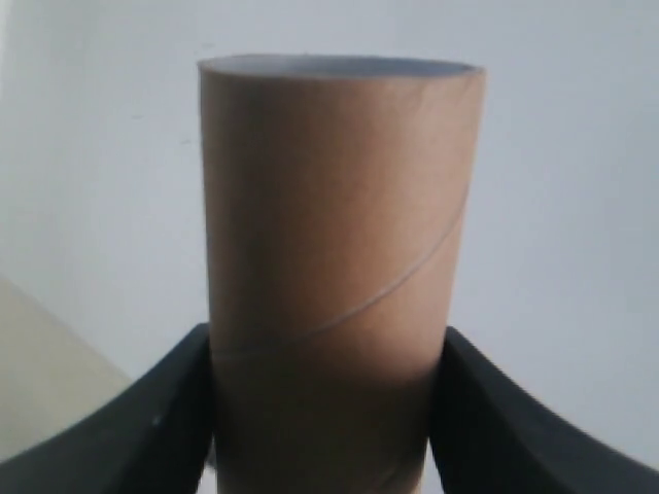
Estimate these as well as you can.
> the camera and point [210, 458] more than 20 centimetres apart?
No
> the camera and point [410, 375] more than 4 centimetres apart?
Yes
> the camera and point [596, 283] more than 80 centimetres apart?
No
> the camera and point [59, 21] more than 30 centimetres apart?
Yes
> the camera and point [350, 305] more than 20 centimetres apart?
No
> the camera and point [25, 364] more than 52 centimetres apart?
Yes
